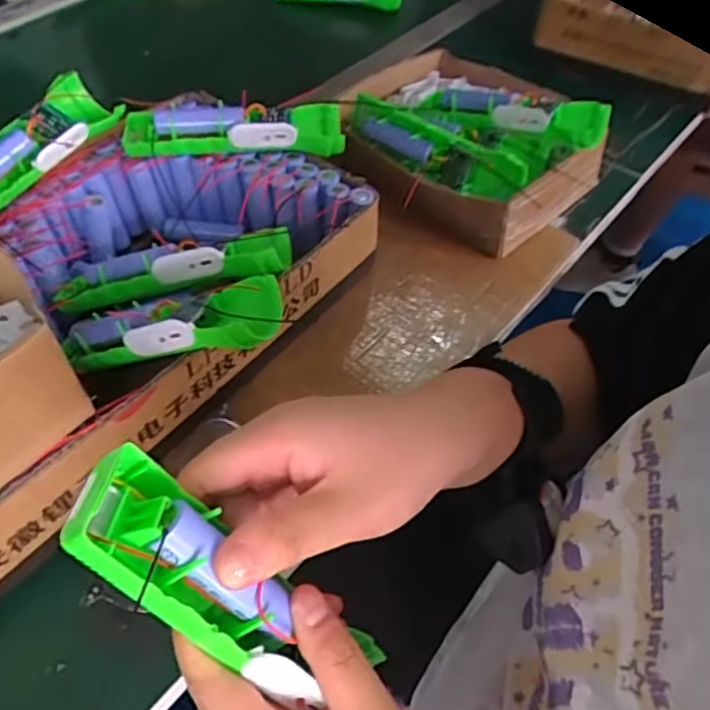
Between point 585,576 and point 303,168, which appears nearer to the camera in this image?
point 585,576

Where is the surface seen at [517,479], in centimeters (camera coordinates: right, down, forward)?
(7.9, 6.1, 31.9)

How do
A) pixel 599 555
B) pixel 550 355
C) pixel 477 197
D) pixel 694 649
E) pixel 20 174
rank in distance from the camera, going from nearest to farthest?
1. pixel 694 649
2. pixel 599 555
3. pixel 550 355
4. pixel 20 174
5. pixel 477 197

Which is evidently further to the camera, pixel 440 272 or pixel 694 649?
pixel 440 272

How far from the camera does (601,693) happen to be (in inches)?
9.85

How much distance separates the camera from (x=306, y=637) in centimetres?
23.3

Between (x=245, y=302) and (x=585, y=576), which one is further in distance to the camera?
(x=245, y=302)

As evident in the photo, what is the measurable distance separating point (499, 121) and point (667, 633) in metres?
0.426

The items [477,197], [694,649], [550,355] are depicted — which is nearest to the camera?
[694,649]

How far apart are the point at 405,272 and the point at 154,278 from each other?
0.645ft

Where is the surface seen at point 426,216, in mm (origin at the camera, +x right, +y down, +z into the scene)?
(60, -117, 553)

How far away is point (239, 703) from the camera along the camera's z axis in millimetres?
223

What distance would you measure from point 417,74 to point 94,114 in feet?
0.973

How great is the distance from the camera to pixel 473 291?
1.693ft

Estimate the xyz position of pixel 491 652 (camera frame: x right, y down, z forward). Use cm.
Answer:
(8.2, 17.8, 39.1)

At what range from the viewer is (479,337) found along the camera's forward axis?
48.4cm

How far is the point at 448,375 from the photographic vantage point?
1.030 ft

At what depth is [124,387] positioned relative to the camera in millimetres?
435

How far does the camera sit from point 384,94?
24.22 inches

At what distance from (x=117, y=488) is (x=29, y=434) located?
13.6 centimetres

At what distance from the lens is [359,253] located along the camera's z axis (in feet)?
1.569

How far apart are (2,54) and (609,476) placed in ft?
3.620

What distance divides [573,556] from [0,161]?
44.4 centimetres
